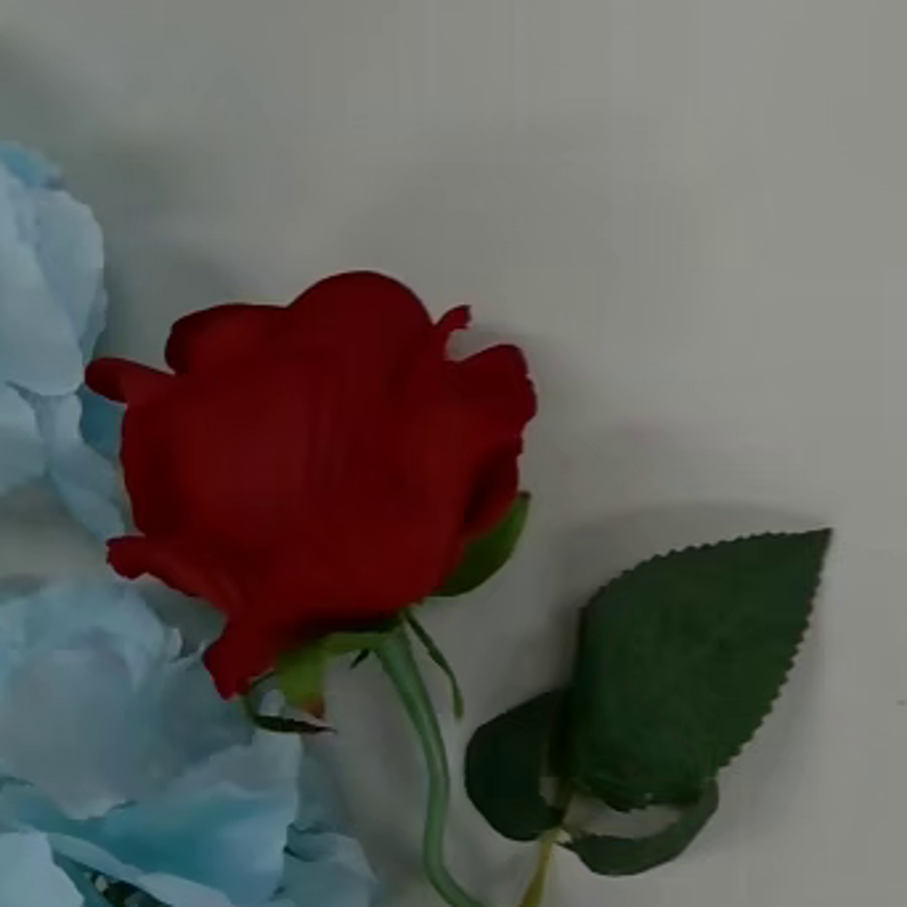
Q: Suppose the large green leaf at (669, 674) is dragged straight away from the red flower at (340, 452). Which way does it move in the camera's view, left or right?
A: right
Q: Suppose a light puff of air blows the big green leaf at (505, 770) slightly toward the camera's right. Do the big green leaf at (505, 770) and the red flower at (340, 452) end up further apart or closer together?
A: further apart
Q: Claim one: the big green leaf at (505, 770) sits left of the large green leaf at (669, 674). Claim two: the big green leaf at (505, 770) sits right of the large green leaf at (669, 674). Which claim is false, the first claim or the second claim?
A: the second claim
